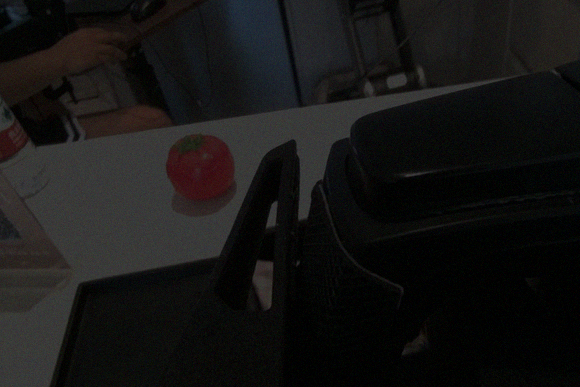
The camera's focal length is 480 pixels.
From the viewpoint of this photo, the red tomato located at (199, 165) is 524mm away.
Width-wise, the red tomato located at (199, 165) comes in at 74mm.
